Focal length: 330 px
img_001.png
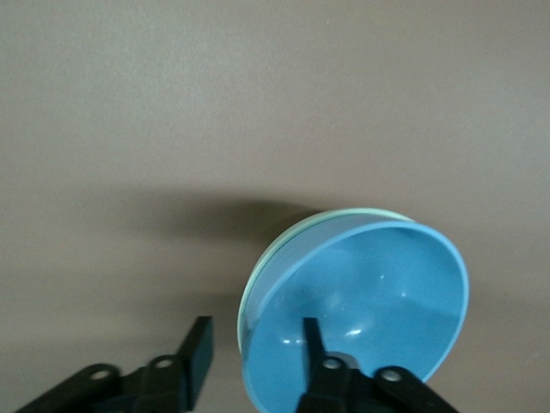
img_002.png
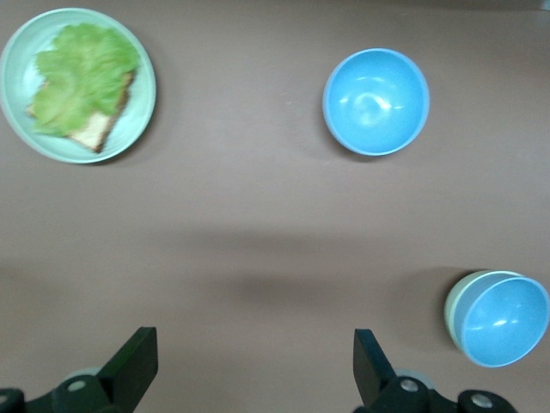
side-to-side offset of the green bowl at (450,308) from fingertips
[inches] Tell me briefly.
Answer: 10in to the right, approximately.
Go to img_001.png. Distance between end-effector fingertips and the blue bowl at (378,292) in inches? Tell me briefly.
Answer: Roughly 4in.
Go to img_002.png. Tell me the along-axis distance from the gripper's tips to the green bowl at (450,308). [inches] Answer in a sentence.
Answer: That'd be 12in.
